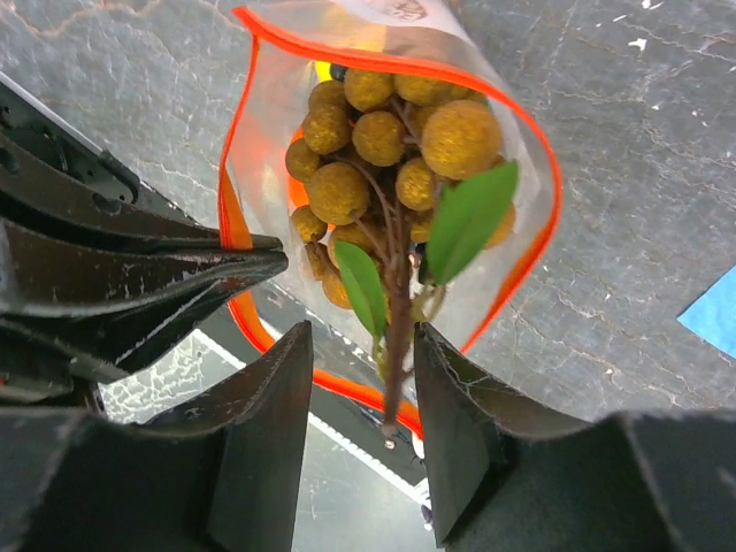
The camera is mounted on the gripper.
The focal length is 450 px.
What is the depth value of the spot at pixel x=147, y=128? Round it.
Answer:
17 in
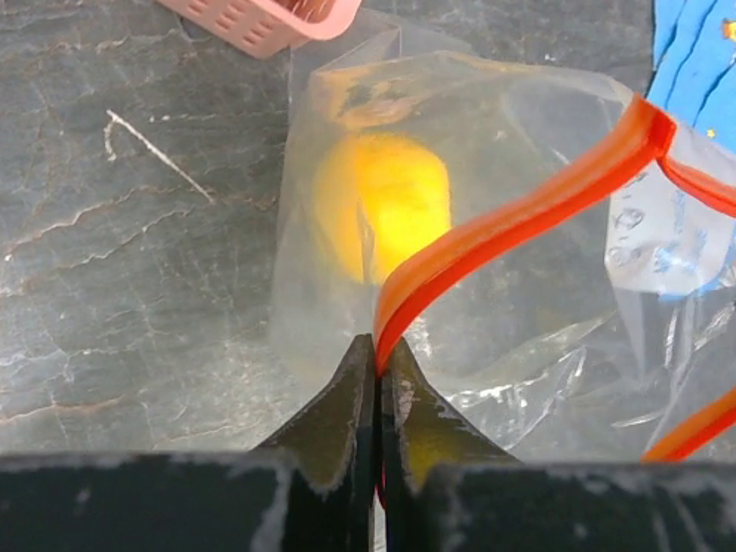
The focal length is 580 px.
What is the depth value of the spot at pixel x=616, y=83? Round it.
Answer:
18 in
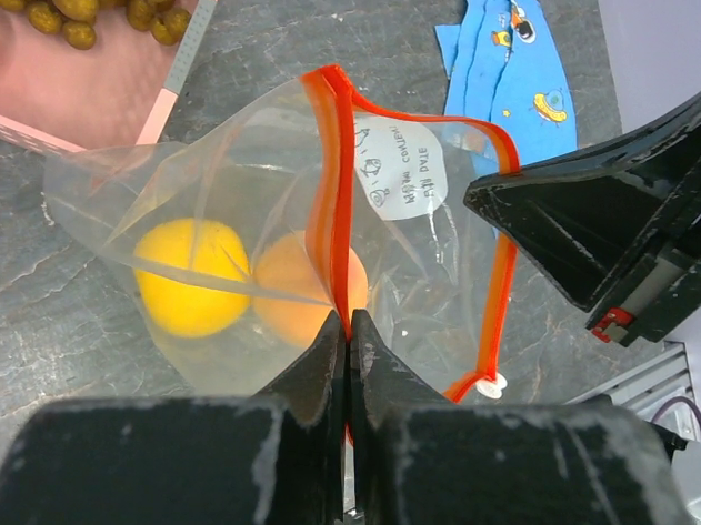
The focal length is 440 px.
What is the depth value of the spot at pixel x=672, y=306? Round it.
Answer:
6 in
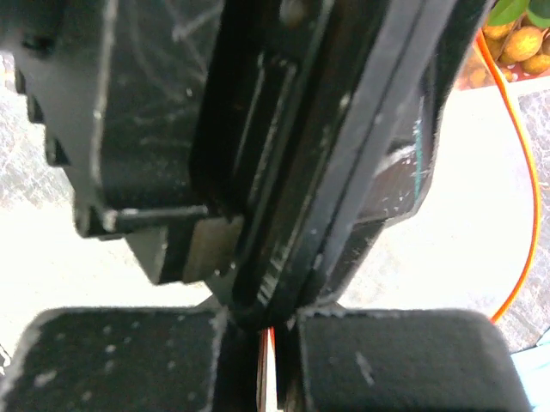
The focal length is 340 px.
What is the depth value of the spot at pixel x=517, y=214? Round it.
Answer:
16 in
